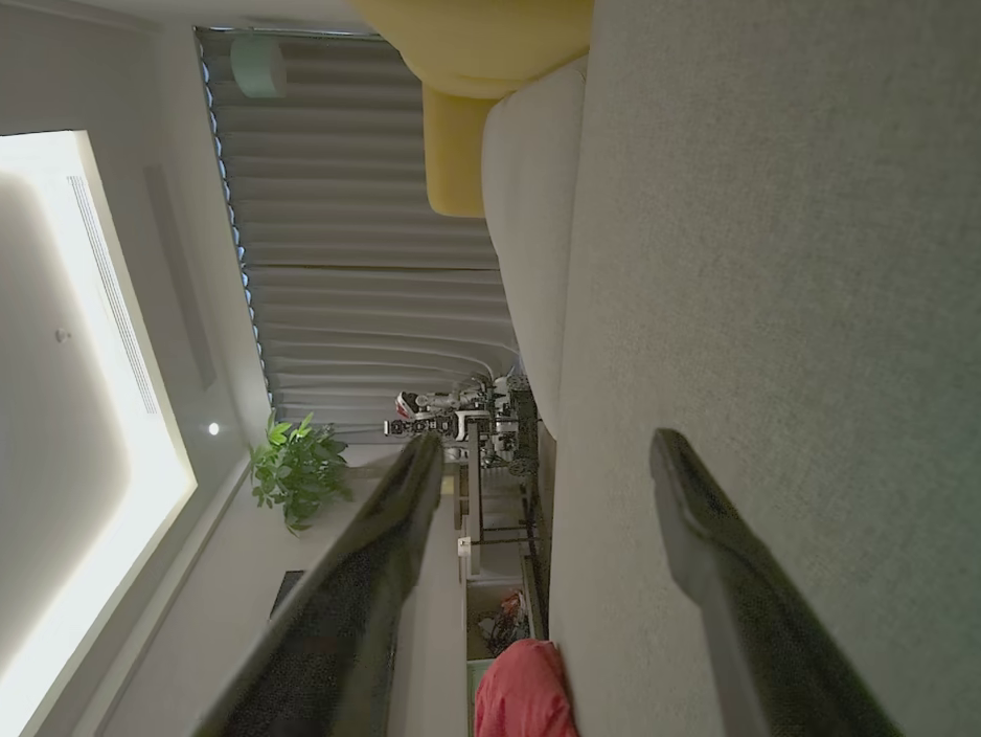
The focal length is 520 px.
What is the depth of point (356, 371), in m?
4.282
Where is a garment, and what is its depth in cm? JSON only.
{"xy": [521, 691], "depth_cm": 48.9}
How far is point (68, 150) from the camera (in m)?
2.532
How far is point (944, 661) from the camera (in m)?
0.128
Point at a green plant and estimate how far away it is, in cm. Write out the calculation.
Location: (298, 466)
Opposite edges: (294, 428), (306, 527)
Apparent span = √((306 - 294)² + (527 - 428)²) = 100 px
Actual span ≈ 71.4 cm
Distance = focal length × actual span / apparent span = 520 × 71.4 / 100 = 371.3 cm
